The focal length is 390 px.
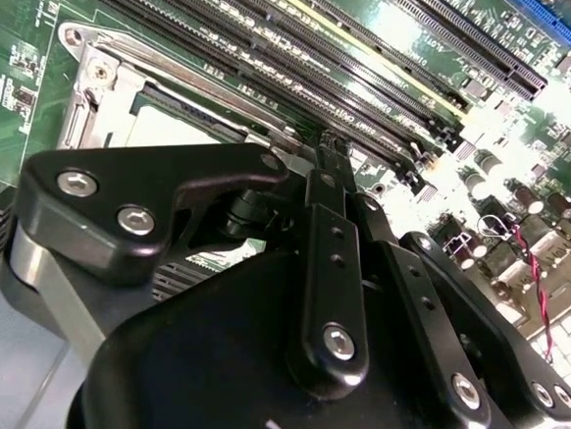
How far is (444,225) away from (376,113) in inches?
2.55

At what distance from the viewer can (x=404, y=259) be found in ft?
0.331

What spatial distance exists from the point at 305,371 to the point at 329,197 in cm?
6.1

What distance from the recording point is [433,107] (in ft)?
0.463

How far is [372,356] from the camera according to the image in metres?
0.078

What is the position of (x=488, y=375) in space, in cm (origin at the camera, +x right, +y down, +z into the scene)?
(4.9, 3.9, 9.2)

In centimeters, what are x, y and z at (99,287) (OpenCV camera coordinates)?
(-3.4, 1.3, 7.1)

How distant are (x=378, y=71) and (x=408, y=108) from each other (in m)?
0.018

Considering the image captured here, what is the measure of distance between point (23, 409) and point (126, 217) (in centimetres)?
12.7

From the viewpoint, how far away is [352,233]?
0.329 feet

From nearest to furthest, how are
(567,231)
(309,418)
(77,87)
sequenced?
1. (309,418)
2. (77,87)
3. (567,231)

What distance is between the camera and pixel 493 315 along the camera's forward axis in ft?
0.336

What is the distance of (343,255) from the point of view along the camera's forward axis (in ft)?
0.294

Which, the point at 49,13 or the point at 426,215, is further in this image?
the point at 426,215

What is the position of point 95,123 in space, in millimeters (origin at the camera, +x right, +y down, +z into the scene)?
(-69, -33, 142)

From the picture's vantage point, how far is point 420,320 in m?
0.082

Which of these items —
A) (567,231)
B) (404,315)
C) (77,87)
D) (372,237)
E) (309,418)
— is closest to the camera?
(309,418)

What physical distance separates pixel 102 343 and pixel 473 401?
0.065 m

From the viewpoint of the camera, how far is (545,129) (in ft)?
0.492

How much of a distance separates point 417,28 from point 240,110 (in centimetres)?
6.7

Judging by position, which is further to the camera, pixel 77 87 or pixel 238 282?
pixel 77 87

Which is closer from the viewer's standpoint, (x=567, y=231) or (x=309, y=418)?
(x=309, y=418)

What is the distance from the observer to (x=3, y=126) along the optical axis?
0.491 feet
